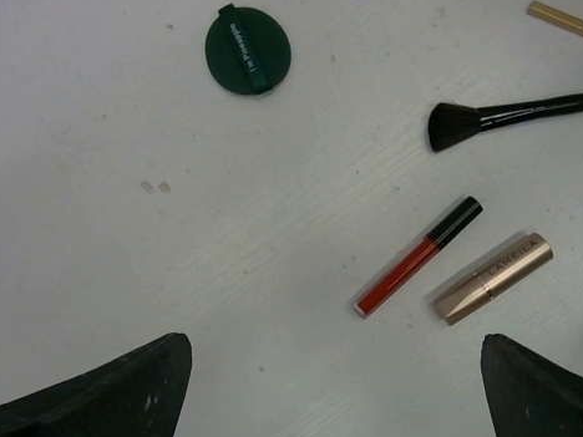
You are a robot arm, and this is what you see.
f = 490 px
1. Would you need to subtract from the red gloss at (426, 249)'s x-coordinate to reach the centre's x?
yes
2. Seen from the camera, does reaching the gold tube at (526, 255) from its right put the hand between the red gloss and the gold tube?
no
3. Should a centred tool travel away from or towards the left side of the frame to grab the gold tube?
away from
